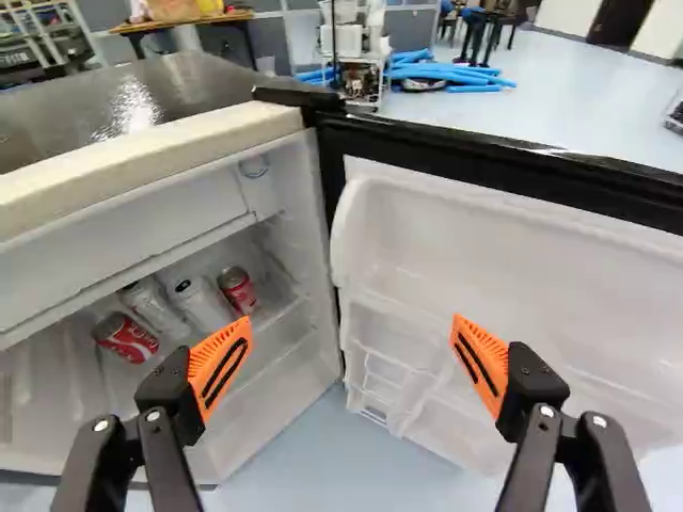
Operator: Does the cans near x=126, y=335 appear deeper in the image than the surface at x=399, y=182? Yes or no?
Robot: yes
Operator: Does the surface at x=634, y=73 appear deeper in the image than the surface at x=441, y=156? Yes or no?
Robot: yes
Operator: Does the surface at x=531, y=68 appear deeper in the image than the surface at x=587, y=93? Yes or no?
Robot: yes
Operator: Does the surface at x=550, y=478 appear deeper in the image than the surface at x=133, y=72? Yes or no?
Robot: no
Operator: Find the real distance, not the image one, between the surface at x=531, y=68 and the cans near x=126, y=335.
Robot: Straight line: 510.6 cm.
